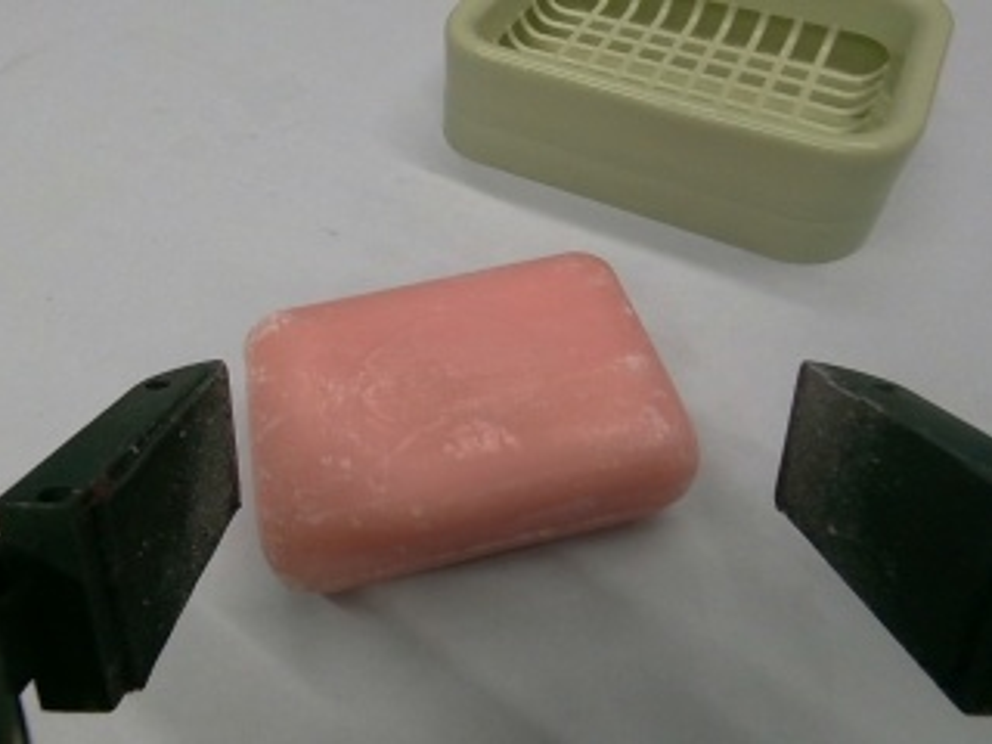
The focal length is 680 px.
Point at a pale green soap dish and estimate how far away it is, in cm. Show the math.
Pixel: (720, 116)
Endpoints: (447, 130), (922, 130)
Apparent size = 922 - 447 = 475 px
True size ≈ 11.7 cm
Distance from the camera = focal length * true size / apparent size = 680 * 11.7 / 475 = 16.7 cm
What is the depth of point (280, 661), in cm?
12.3
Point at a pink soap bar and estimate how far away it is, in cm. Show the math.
Pixel: (472, 429)
Endpoints: (253, 464), (660, 367)
Apparent size = sqrt((660 - 253)^2 + (464 - 367)^2) = 418 px
True size ≈ 7.4 cm
Distance from the camera = focal length * true size / apparent size = 680 * 7.4 / 418 = 12.0 cm
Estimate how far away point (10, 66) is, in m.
0.241
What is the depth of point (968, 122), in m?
0.200
